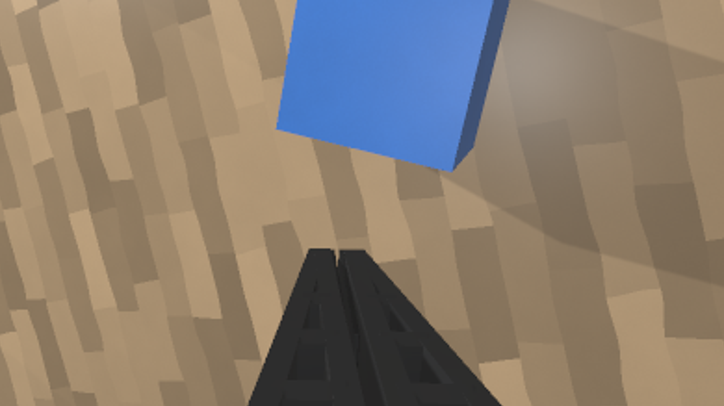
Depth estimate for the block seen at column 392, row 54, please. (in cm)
around 17.3 cm
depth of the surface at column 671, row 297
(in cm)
around 22.3 cm
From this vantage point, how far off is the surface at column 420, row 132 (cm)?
around 17.6 cm
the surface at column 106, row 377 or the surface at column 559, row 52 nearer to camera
the surface at column 559, row 52
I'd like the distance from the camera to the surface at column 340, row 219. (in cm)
around 25.2 cm
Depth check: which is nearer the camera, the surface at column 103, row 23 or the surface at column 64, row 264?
the surface at column 103, row 23
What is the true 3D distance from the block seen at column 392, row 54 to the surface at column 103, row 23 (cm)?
around 17.1 cm
